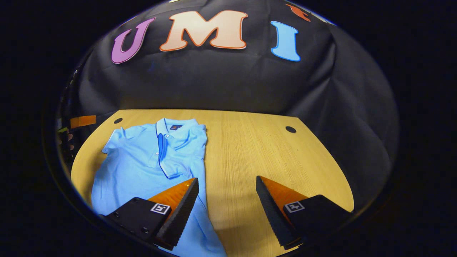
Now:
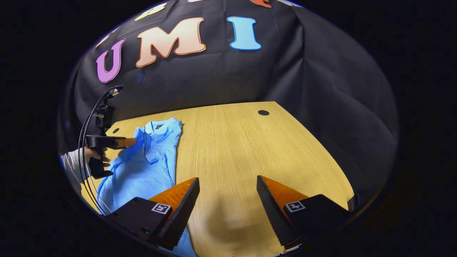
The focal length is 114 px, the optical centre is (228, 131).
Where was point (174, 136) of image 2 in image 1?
[200, 145]
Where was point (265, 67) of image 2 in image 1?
[297, 81]
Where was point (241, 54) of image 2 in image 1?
[279, 63]
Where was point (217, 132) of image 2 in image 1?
[249, 145]
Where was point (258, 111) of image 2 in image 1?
[286, 127]
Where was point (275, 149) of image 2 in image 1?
[305, 171]
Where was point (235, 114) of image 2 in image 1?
[264, 126]
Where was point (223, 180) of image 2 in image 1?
hidden
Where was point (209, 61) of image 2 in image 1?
[245, 61]
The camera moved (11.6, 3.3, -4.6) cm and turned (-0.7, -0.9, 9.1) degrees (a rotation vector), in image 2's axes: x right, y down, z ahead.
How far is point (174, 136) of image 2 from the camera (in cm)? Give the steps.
In image 1: (200, 145)
Lens distortion: too large to triangulate
Depth by eye ~ 36.5 cm
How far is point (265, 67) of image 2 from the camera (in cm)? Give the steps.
In image 1: (297, 81)
Lens distortion: too large to triangulate
Depth by eye ~ 48.1 cm
